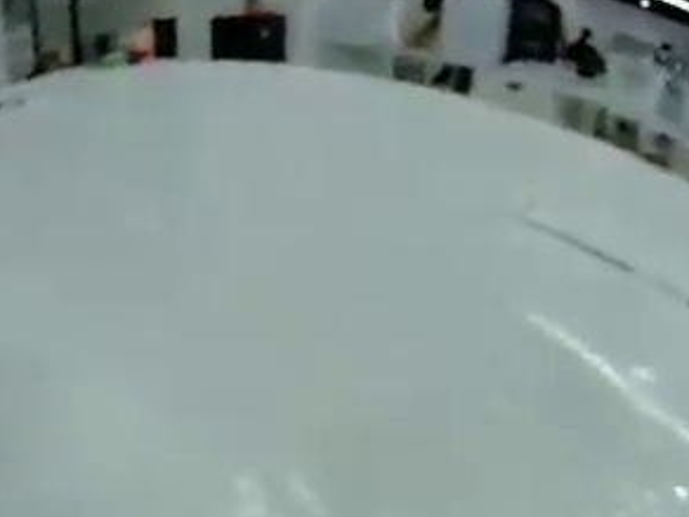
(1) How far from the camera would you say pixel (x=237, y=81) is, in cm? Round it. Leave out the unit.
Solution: 93
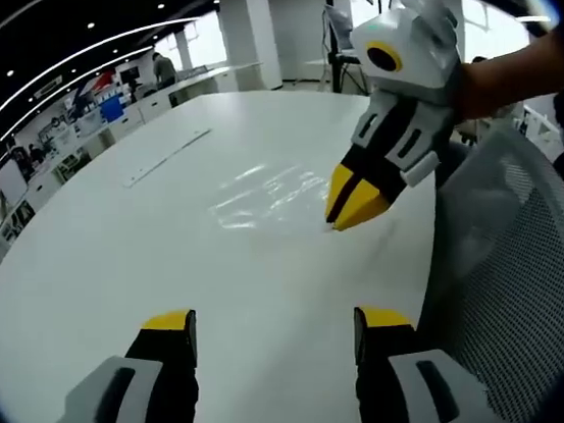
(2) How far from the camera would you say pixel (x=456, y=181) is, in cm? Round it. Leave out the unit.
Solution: 25
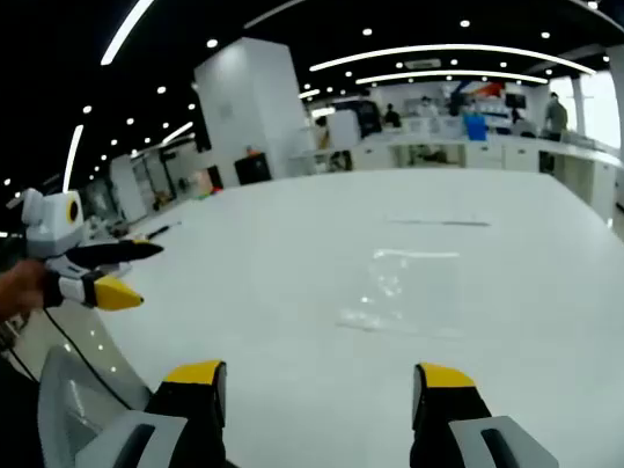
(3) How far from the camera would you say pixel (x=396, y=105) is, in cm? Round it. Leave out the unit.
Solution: 546
